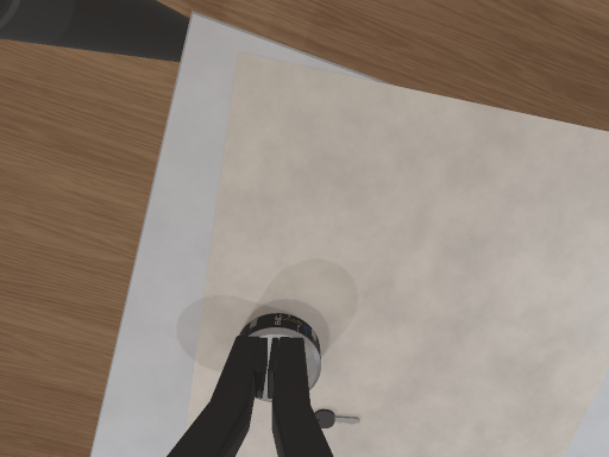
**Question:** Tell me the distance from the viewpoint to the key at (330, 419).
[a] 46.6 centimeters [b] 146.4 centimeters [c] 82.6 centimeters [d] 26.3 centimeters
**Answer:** a

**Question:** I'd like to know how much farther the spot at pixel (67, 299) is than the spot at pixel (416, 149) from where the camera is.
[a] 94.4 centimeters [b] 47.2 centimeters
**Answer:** a

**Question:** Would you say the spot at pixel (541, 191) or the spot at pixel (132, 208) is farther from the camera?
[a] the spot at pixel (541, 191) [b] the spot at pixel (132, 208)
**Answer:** b

